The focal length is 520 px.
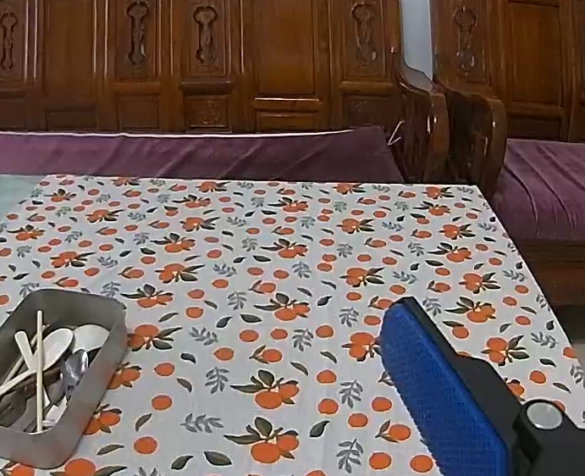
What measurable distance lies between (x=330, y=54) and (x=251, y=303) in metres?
1.064

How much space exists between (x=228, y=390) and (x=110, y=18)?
1.386 meters

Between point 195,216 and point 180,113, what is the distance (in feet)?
2.658

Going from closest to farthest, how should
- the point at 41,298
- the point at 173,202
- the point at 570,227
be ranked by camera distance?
1. the point at 41,298
2. the point at 173,202
3. the point at 570,227

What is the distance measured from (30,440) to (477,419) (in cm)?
41.3

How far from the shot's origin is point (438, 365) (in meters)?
0.102

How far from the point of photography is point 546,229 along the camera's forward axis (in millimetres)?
1046

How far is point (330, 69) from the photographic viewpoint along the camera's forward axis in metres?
1.510

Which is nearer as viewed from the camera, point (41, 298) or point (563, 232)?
point (41, 298)

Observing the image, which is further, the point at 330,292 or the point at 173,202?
the point at 173,202

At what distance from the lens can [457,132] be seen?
116.6 cm

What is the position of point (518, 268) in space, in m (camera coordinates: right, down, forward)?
(0.337, 0.054, 0.722)

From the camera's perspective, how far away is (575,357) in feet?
1.820

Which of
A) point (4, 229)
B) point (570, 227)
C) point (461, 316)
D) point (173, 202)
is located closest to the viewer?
point (461, 316)

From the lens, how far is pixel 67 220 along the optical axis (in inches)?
32.07

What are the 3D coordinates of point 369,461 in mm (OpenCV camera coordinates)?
(79, 205, 449)

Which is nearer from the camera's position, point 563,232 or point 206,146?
point 563,232

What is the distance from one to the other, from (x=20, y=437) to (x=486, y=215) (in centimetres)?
77.0

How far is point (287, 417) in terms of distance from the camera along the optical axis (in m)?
0.493

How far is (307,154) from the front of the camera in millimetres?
1380

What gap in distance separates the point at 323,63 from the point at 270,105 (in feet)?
0.683

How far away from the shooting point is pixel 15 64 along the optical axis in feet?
5.033

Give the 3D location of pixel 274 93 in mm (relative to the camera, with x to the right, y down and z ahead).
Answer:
(-47, -431, 1532)
